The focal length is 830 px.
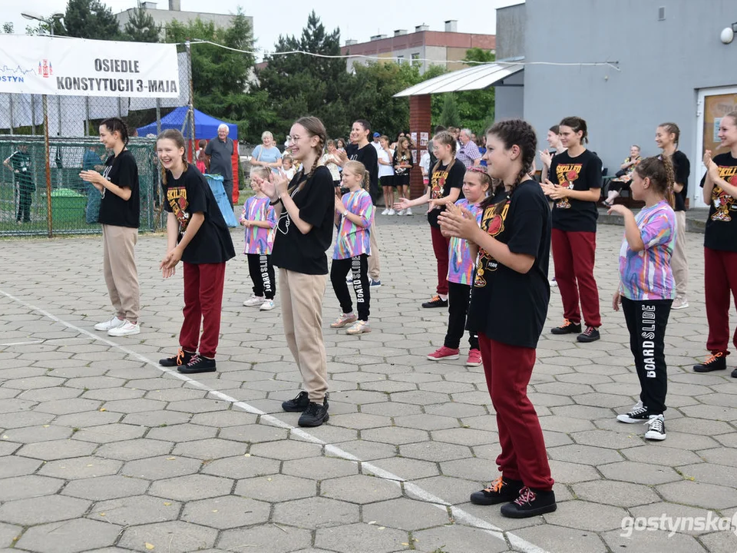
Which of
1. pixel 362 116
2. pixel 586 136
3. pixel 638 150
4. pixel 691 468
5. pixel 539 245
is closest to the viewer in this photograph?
pixel 539 245

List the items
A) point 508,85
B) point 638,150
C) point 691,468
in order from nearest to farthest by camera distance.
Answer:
point 691,468
point 638,150
point 508,85

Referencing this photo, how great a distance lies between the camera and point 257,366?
250 inches

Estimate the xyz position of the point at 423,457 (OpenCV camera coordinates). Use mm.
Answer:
(293, 967, 4463)

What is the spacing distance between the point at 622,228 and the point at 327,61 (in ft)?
128

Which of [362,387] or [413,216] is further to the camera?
[413,216]

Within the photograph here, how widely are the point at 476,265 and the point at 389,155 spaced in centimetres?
1679

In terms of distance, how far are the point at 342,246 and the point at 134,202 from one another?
1.88 meters

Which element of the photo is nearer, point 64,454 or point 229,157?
point 64,454

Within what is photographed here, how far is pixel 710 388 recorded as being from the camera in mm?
5730

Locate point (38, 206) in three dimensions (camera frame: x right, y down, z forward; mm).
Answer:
(-6008, -1277, 15117)

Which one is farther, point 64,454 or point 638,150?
point 638,150

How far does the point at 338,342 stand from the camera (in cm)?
724

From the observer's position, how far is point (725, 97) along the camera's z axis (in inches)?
681

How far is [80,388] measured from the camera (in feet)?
18.9

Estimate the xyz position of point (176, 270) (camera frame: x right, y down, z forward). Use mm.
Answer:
(-2585, -78, 11238)

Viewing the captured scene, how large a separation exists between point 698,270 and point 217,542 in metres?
9.24

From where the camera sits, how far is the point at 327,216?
5.01m

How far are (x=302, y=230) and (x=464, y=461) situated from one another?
161 centimetres

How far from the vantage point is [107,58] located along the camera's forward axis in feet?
48.2

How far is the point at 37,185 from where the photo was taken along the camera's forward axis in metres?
14.8

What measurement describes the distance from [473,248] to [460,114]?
5318 cm

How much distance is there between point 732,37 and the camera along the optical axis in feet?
55.1
